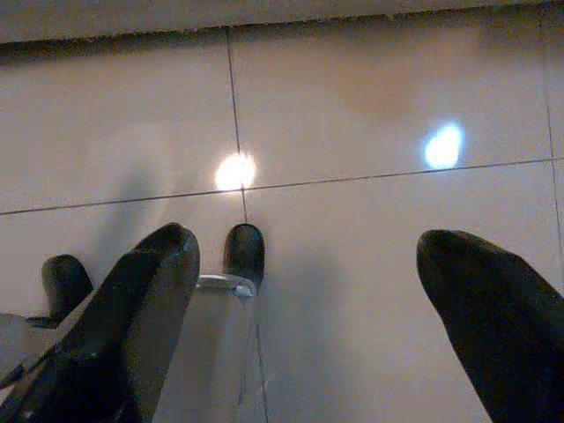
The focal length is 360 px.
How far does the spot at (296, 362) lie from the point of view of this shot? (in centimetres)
60.6
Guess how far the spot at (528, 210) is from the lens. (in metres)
0.623
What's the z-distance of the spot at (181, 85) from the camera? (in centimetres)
60.1
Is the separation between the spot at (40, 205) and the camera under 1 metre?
Yep.
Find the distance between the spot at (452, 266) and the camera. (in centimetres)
8.7
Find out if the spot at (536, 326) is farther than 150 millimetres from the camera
Nope.
